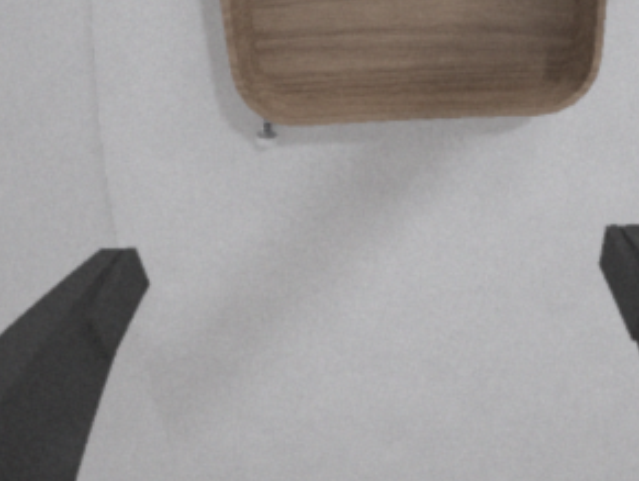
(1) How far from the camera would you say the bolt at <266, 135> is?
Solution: 46.2 centimetres.
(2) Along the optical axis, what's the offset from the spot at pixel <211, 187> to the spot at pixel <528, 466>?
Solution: 22.0 centimetres.
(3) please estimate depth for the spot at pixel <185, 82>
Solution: 45.6 centimetres.
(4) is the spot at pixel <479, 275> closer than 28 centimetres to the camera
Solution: No.
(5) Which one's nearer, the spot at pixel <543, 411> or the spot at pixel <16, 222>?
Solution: The spot at pixel <543, 411>.
